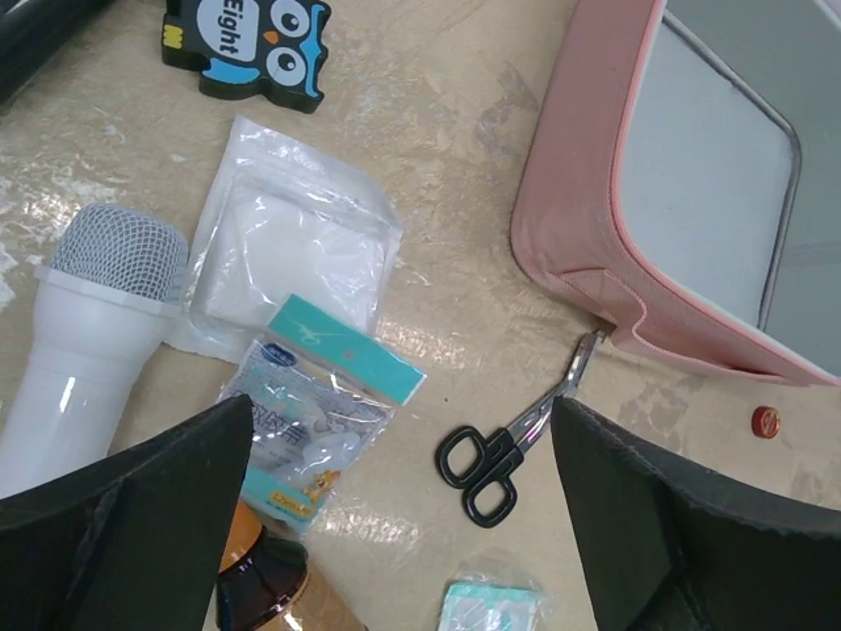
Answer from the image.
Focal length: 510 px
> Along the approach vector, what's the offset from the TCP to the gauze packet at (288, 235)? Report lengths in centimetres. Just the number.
10.3
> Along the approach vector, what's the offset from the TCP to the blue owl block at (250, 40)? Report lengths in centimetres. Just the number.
16.0
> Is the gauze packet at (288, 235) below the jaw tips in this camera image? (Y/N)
N
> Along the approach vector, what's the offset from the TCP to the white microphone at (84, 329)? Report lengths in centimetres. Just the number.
3.5
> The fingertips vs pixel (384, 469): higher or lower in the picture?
higher
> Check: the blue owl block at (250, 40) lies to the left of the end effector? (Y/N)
Y
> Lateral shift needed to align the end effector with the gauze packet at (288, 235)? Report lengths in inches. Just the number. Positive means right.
-2.2
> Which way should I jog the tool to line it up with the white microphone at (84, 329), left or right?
left
